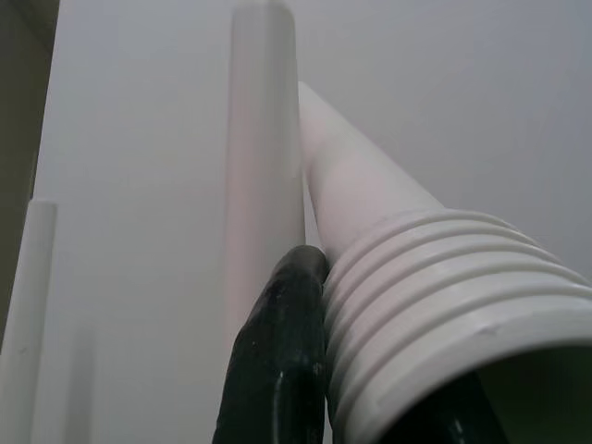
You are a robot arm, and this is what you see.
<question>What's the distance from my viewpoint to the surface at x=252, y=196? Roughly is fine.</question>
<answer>12 centimeters</answer>
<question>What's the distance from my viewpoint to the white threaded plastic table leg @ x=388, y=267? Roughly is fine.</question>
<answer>7 centimeters</answer>
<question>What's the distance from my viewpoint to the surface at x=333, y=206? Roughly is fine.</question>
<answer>11 centimeters</answer>
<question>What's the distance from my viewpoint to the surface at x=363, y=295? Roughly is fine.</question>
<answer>7 centimeters</answer>
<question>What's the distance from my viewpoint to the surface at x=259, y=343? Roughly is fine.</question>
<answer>6 centimeters</answer>
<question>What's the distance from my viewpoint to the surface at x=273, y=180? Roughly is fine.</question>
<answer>12 centimeters</answer>
